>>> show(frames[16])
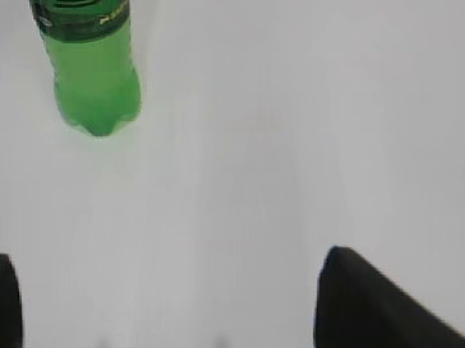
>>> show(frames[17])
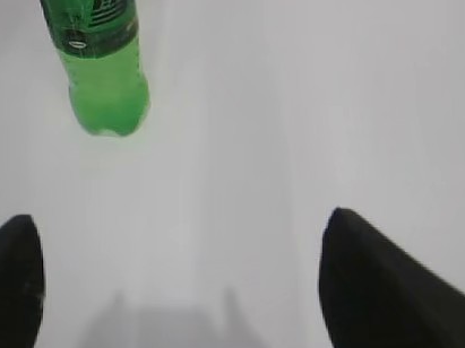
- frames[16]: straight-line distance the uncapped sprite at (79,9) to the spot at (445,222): 25.2 centimetres
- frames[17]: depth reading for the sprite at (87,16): 31.9 centimetres
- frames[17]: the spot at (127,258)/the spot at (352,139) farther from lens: the spot at (352,139)
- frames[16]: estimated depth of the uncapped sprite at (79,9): 34.3 centimetres
